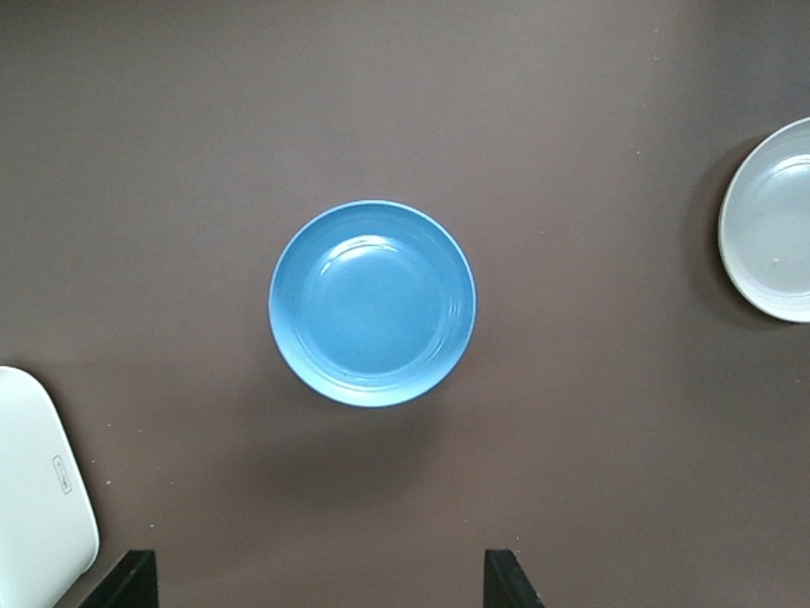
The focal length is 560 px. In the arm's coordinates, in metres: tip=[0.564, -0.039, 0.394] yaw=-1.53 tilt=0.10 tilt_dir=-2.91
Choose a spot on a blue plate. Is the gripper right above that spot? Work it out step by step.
Blue plate: at (373, 302)
Where the gripper would land: (339, 336)
Gap right in the picture ≈ 0.035 m
Gap up in the picture ≈ 0.033 m
Picture right, in the arm's axes = (cos(yaw), sin(yaw)) = (cos(-1.53), sin(-1.53)) = (0.041, -0.999)
Picture up, in the arm's axes = (-sin(yaw), cos(yaw)) = (0.999, 0.041)
Move = gap right × picture right + gap up × picture up = 0.035 × (0.041, -0.999) + 0.033 × (0.999, 0.041) = (0.034, -0.034) m
Target = tip + move = (0.564, -0.039) + (0.034, -0.034) = (0.598, -0.073) m
Length of the move = √(0.034² + (-0.034)²) = 0.048 m
Lined up (within 0.02 m)? 0.048 ≥ 0.02, so no
